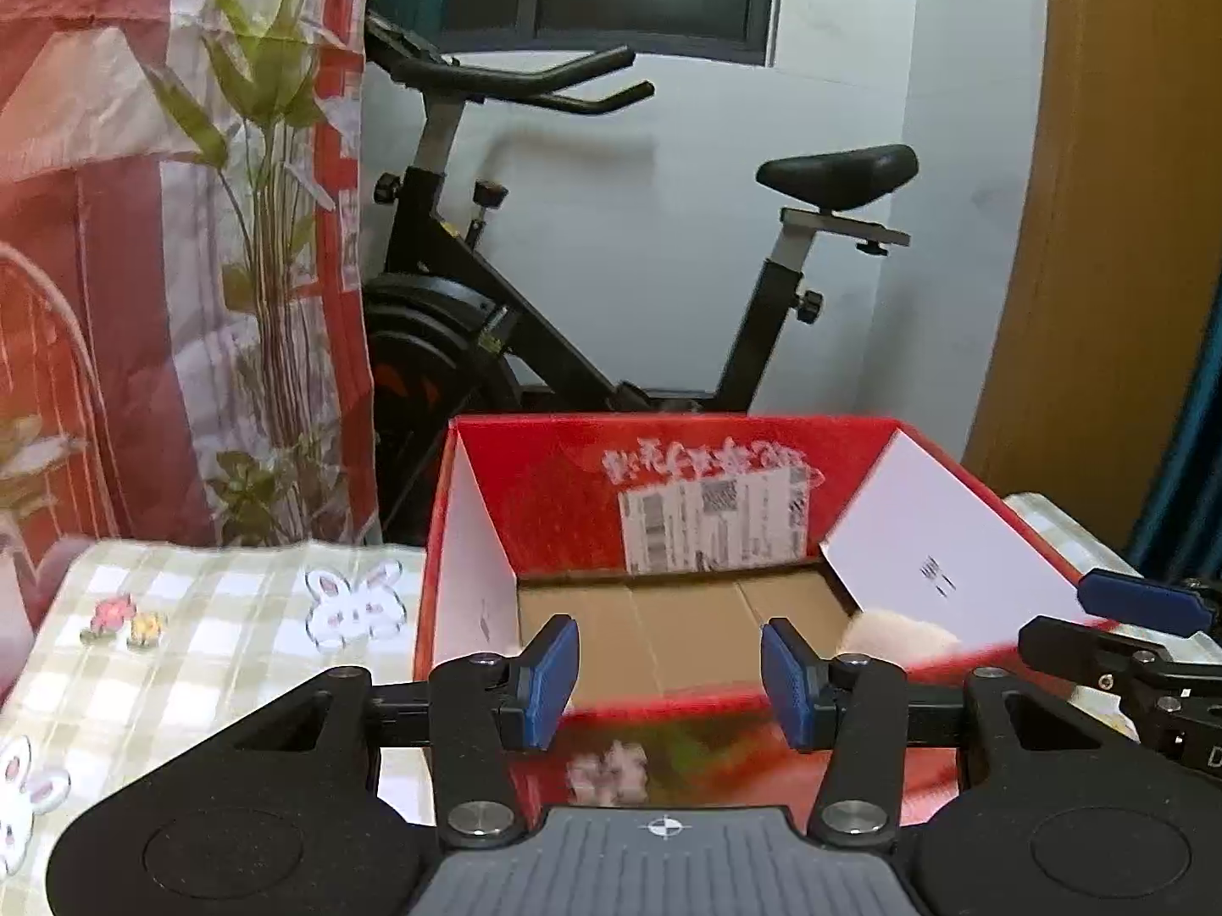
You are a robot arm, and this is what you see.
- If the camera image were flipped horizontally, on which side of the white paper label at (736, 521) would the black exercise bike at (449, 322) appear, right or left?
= right
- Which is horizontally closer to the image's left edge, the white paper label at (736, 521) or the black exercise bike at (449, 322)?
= the black exercise bike
